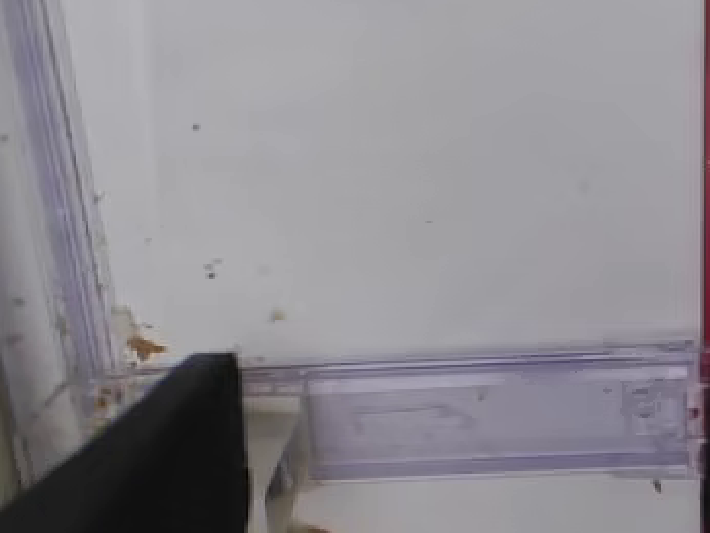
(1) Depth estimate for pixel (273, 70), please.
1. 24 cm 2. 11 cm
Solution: 1. 24 cm
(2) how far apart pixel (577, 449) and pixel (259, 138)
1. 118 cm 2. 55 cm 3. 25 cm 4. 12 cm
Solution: 4. 12 cm
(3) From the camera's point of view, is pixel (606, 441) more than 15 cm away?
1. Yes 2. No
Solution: 1. Yes
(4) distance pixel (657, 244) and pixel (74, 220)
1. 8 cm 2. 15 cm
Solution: 2. 15 cm
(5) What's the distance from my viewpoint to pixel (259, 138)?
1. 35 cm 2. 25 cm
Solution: 2. 25 cm
